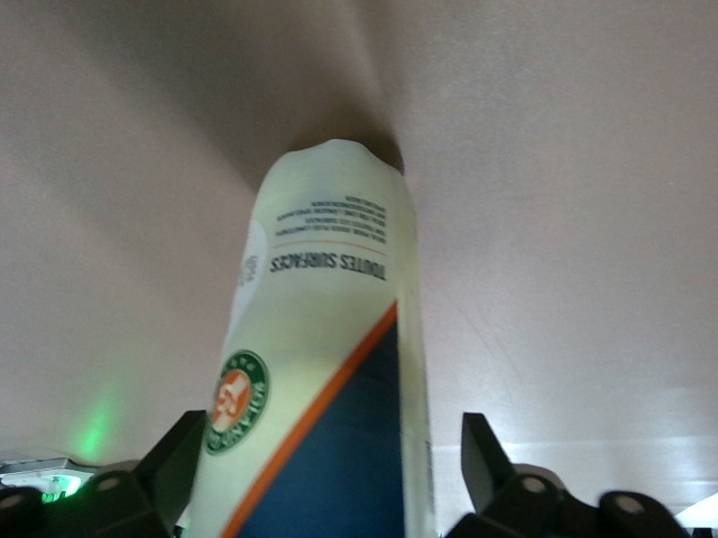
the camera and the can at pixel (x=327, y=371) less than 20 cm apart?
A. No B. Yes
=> B
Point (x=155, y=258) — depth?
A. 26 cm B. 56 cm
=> A
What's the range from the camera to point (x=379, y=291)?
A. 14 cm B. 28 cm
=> A
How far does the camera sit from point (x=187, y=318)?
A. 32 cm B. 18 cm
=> A
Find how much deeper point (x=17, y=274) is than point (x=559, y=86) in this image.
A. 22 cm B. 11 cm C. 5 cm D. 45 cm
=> B
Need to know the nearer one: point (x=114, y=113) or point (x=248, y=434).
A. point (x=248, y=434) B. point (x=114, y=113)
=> A
